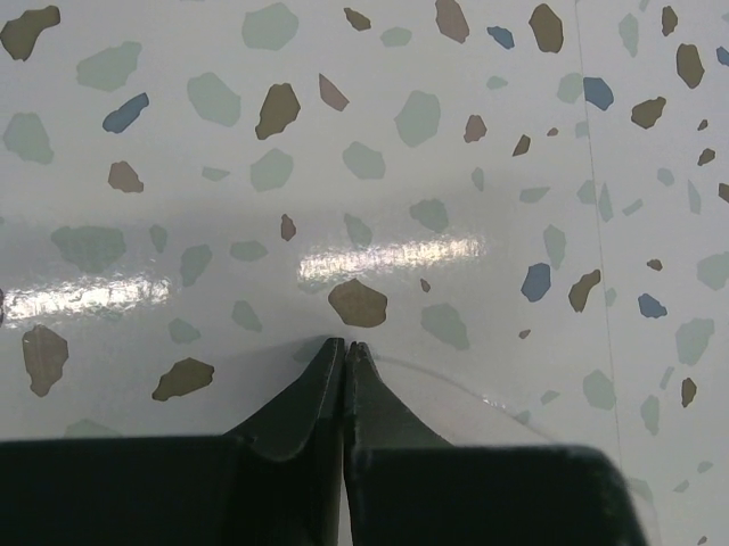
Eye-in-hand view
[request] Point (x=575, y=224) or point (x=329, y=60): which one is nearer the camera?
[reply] Point (x=329, y=60).
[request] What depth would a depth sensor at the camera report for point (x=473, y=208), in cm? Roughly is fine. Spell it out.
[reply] Seventeen centimetres.
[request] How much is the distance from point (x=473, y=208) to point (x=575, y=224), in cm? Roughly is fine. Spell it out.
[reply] Five centimetres.
